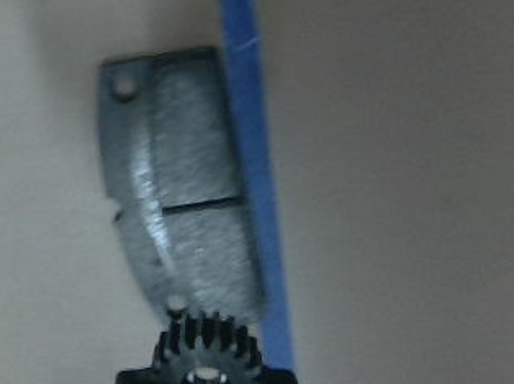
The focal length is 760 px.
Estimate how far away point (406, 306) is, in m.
0.24
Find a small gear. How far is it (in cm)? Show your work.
Location: (208, 355)
Edges: (157, 374), (261, 374)
Apparent span = 261 − 157 = 104 px
Physical span ≈ 2.0 cm
Depth = focal length × physical span ÷ apparent span = 760 × 2.0 ÷ 104 = 14.6 cm
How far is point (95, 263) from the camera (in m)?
0.24
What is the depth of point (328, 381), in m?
0.26
